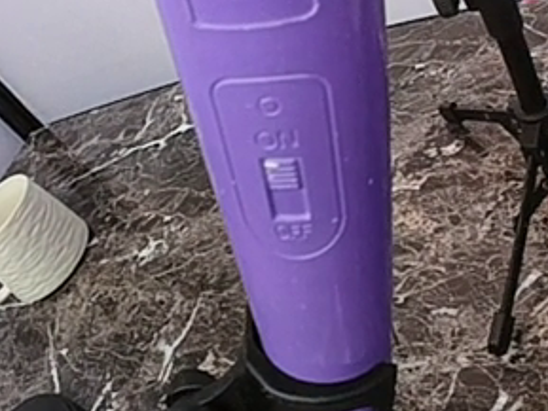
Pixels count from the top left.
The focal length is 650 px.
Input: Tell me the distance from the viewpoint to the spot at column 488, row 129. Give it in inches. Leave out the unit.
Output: 16.9
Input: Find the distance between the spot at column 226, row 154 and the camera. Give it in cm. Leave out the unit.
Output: 10.3
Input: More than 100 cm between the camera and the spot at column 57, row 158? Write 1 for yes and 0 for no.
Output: 0
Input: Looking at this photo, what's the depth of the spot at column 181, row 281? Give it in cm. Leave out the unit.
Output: 49.5
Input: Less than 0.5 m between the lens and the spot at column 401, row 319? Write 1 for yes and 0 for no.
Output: 1
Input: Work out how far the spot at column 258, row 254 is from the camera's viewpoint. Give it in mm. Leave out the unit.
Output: 119
